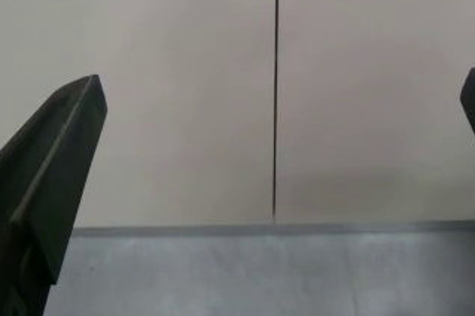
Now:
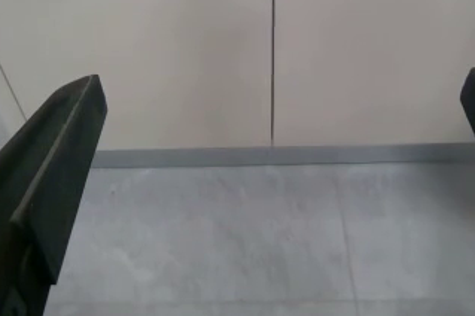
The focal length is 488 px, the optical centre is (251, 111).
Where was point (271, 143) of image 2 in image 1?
[273, 220]
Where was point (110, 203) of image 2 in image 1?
[89, 281]
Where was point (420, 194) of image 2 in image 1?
[444, 273]
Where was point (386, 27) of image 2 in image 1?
[413, 103]
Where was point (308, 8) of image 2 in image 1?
[320, 83]
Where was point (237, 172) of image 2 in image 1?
[234, 243]
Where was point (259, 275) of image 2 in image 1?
out of view
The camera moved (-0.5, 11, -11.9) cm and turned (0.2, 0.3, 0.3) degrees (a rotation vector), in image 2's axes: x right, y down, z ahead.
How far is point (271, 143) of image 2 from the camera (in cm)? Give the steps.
Same point in image 1: (273, 220)
Lens distortion: small
Corrected for the turn = (273, 220) rotated by (-0.2, -0.3, -0.3) degrees = (271, 222)
Parallax in y = 222 - 143 = 79 px
Pixels from centre = 222 - 111 = 111 px
Depth = (focal length * move down - pixels from centre * move ahead) / parallax = (488 * 11 - 111 * (-11.9)) / 79 = (5368 - (-1320.9)) / 79 = 6688.9 / 79 = 84.7 cm
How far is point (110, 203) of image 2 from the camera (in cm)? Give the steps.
Same point in image 1: (89, 281)
Lens distortion: small
Corrected for the turn = (89, 281) rotated by (-0.2, -0.3, -0.3) degrees = (87, 284)
Parallax in y = 284 - 203 = 81 px
Pixels from centre = 284 - 111 = 173 px
Depth = (focal length * move down - pixels from centre * move ahead) / parallax = (488 * 11 - 173 * (-11.9)) / 81 = (5368 - (-2058.7)) / 81 = 7426.7 / 81 = 91.7 cm
